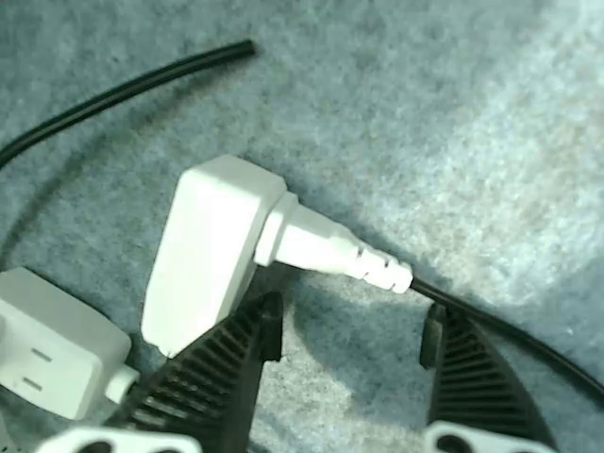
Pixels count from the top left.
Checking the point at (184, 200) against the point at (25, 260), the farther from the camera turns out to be the point at (25, 260).
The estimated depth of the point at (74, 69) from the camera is 12.5 cm.
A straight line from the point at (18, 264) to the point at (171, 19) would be 9.8 cm long.
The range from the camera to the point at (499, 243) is 11.1 cm.
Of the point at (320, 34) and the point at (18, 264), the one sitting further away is the point at (18, 264).
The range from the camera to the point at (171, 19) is 11.5 cm.
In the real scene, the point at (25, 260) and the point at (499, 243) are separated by 15.0 cm, point to point.
